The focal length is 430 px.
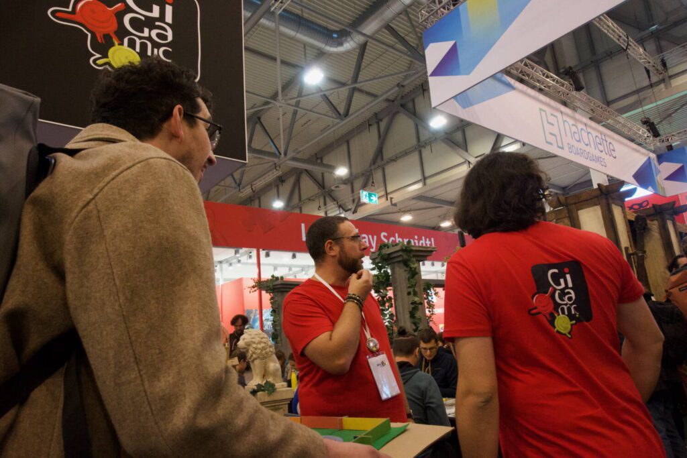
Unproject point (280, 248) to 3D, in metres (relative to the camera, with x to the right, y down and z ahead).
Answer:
(-1.29, 0.39, 8.74)

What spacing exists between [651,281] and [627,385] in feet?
17.4

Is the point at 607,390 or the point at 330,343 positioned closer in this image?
the point at 607,390

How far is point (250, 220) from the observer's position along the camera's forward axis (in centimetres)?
850

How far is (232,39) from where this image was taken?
6.95 feet

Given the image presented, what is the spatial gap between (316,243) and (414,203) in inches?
483

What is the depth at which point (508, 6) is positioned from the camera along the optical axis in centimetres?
272

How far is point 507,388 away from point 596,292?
1.26ft

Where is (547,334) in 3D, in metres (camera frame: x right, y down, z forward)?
(0.57, 0.30, 1.20)

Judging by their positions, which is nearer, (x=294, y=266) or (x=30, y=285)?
(x=30, y=285)

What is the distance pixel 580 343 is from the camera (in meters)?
1.20

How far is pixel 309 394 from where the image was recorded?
167 centimetres

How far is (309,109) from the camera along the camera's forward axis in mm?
11812

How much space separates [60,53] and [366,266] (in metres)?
12.1

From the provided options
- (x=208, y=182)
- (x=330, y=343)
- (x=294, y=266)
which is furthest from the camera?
(x=294, y=266)

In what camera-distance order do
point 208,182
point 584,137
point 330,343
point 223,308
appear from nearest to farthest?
1. point 330,343
2. point 208,182
3. point 584,137
4. point 223,308

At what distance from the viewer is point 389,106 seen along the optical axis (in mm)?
13016

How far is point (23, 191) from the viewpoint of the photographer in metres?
0.59

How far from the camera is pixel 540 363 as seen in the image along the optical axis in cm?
119

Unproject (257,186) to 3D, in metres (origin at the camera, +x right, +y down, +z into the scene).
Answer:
(-2.97, -1.49, 14.95)

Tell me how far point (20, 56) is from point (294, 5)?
7526 mm

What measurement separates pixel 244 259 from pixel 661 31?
12722 millimetres

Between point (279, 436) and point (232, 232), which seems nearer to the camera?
point (279, 436)
